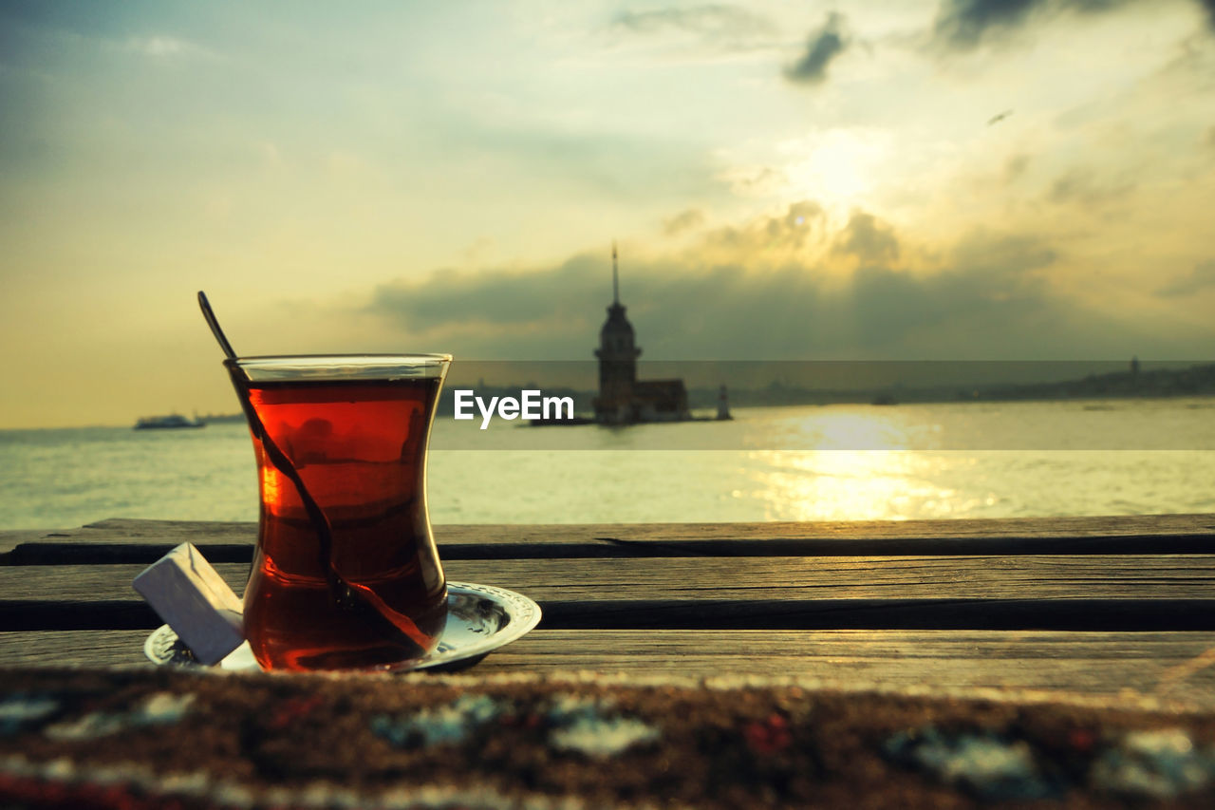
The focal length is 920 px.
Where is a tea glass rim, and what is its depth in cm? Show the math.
Pixel: (341, 365)
Edge pixels: (226, 365), (450, 363)
Size in the image = √((450 − 226)² + (365 − 363)²) = 224 px
Physical size ≈ 6.0 cm
Distance from the camera = focal length × physical size / size in the image = 920 × 6.0 / 224 = 24.6 cm
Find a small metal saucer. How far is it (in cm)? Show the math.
Pixel: (457, 641)
Edge pixels: (147, 655), (537, 619)
Size in the image = √((537 − 147)² + (655 − 619)²) = 392 px
Physical size ≈ 11.1 cm
Distance from the camera = focal length × physical size / size in the image = 920 × 11.1 / 392 = 26.1 cm
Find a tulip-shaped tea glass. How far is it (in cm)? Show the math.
Pixel: (343, 510)
Edge pixels: (338, 356), (347, 668)
Size in the image = √((347 − 338)² + (668 − 356)²) = 312 px
Physical size ≈ 8.4 cm
Distance from the camera = focal length × physical size / size in the image = 920 × 8.4 / 312 = 24.8 cm
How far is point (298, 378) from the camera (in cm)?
24.4
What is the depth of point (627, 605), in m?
0.300
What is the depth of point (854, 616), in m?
0.299
